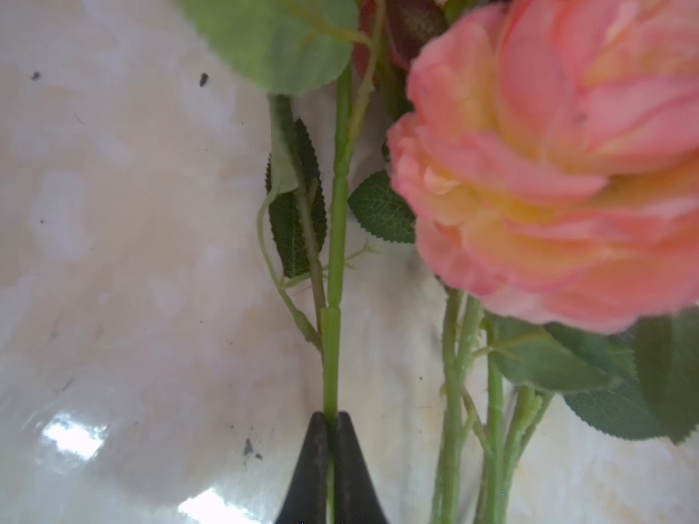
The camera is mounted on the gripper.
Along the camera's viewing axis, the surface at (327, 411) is 9 centimetres out.
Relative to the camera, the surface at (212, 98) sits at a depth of 10 centimetres.
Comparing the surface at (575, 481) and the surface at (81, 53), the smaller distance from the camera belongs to the surface at (81, 53).
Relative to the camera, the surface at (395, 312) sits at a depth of 13 centimetres.
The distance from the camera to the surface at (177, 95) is 10 centimetres.
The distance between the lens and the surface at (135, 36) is 9 centimetres.
